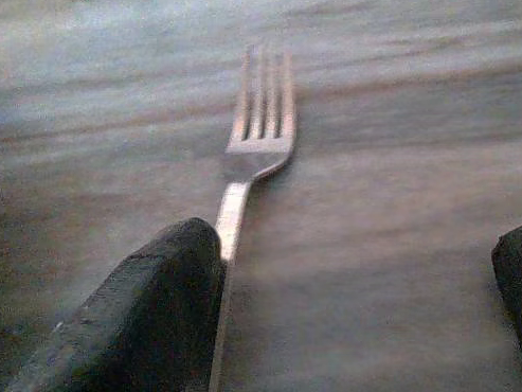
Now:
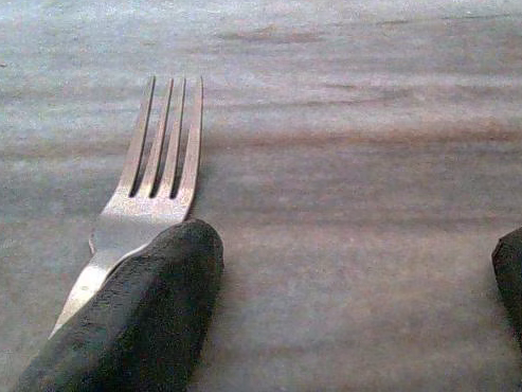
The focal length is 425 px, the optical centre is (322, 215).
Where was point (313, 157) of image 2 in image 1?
[385, 98]
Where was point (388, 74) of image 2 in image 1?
[439, 28]
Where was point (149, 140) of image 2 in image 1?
[251, 98]
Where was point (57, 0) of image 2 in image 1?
[144, 2]
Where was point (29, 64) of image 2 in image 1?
[136, 54]
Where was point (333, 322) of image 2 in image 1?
[421, 211]
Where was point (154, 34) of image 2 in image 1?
[230, 19]
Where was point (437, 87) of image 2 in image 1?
[485, 33]
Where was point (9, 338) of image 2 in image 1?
hidden
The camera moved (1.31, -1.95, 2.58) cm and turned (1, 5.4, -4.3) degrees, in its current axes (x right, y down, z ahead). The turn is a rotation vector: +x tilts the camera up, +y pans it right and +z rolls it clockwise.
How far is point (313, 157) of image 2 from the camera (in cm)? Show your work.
In image 1: (385, 98)
Lens distortion: small
Without the rotation = (385, 98) rotated by (-1, -5.4, 4.3) degrees = (353, 111)
Parallax in y = 111 - 157 = -46 px
Pixels from centre = 111 - 215 = -104 px
Depth = (focal length × move down - pixels from centre × move ahead) / parallax = (425 × (-1.95) - (-104) × 2.58) / (-46) = (-828.75 - (-268.32)) / (-46) = -560.43 / (-46) = 12.2 cm
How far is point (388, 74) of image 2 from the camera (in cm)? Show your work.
In image 1: (439, 28)
Lens distortion: small
Without the rotation = (439, 28) rotated by (-1, -5.4, 4.3) degrees = (409, 48)
Parallax in y = 48 - 74 = -26 px
Pixels from centre = 48 - 215 = -167 px
Depth = (focal length × move down - pixels from centre × move ahead) / parallax = (425 × (-1.95) - (-167) × 2.58) / (-26) = (-828.75 - (-430.86)) / (-26) = -397.89 / (-26) = 15.3 cm
